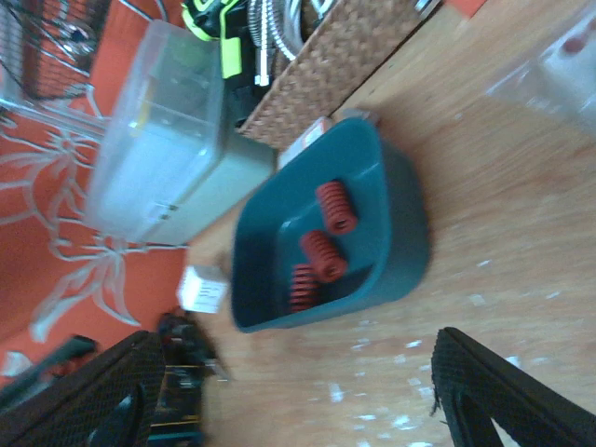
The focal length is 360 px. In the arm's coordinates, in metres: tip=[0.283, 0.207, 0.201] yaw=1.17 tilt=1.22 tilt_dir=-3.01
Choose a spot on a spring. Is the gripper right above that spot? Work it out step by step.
Spring: pixel (326, 260)
Spot straight below the gripper: (587, 376)
Offset right in the picture ≈ -0.174 m
Offset up in the picture ≈ 0.113 m
Picture right, in the arm's axes = (cos(yaw), sin(yaw)) = (cos(1.17), sin(1.17)) = (0.390, 0.921)
Picture up, in the arm's axes = (-sin(yaw), cos(yaw)) = (-0.921, 0.390)
Move = offset right × picture right + offset up × picture up = -0.174 × (0.390, 0.921) + 0.113 × (-0.921, 0.390) = (-0.172, -0.116) m
New position = tip + move = (0.283, 0.207) + (-0.172, -0.116) = (0.111, 0.091) m
Distance to move = √((-0.172)² + (-0.116)²) = 0.207 m
Lined up (within 0.02 m)? 0.207 ≥ 0.02, so no
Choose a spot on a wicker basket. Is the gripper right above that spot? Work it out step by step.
Wicker basket: pixel (358, 34)
Spot straight below the gripper: (587, 376)
Offset right in the picture ≈ -0.074 m
Offset up in the picture ≈ 0.312 m
Picture right, in the arm's axes = (cos(yaw), sin(yaw)) = (cos(1.17), sin(1.17)) = (0.390, 0.921)
Picture up, in the arm's axes = (-sin(yaw), cos(yaw)) = (-0.921, 0.390)
Move = offset right × picture right + offset up × picture up = -0.074 × (0.390, 0.921) + 0.312 × (-0.921, 0.390) = (-0.316, 0.054) m
New position = tip + move = (0.283, 0.207) + (-0.316, 0.054) = (-0.033, 0.261) m
Distance to move = √((-0.316)² + 0.054²) = 0.321 m
Lined up (within 0.02 m)? 0.321 ≥ 0.02, so no
